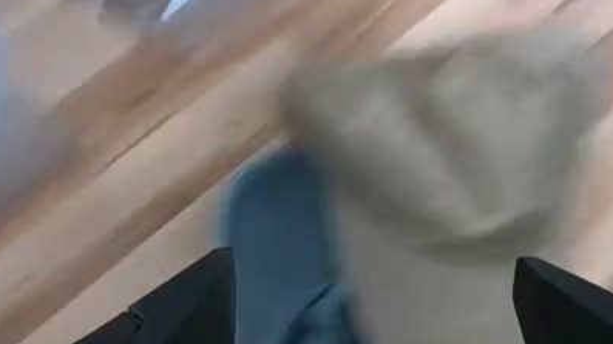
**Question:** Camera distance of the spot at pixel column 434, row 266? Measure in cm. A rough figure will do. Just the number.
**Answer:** 25

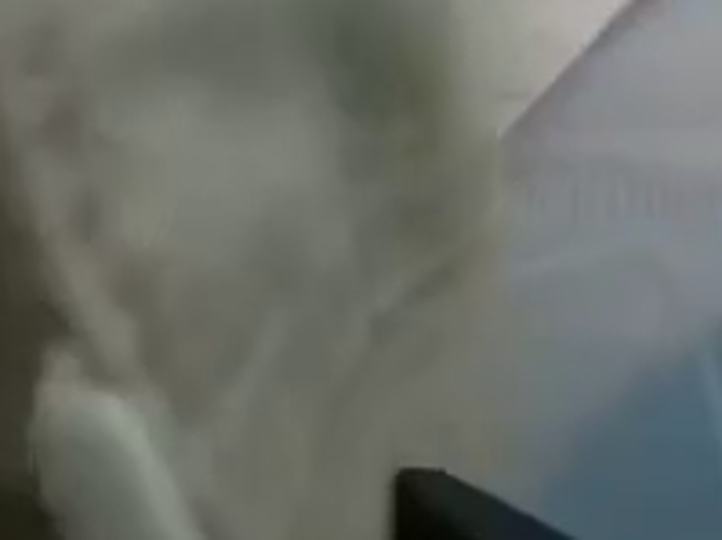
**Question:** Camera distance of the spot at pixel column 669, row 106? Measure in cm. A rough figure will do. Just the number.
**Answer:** 25

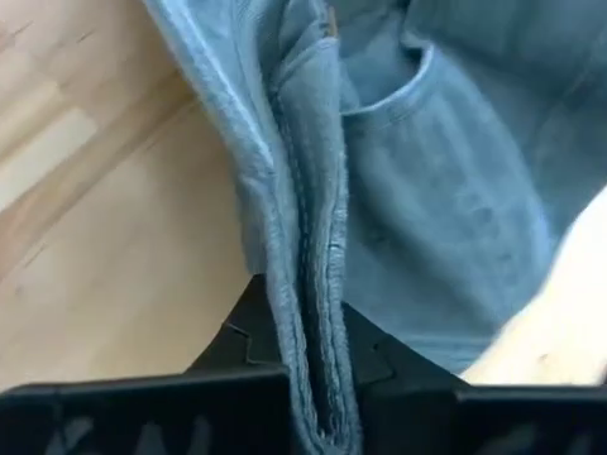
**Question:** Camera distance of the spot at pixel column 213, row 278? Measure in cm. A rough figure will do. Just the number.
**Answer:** 13

